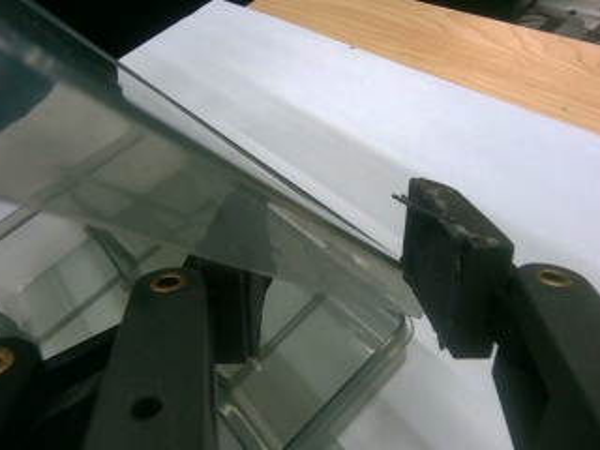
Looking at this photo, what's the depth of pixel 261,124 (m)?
0.281
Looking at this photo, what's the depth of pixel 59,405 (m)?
0.060
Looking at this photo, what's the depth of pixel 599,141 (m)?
0.201
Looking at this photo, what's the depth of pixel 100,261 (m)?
0.240
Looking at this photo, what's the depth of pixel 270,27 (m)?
0.360
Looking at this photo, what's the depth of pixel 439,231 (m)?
0.088
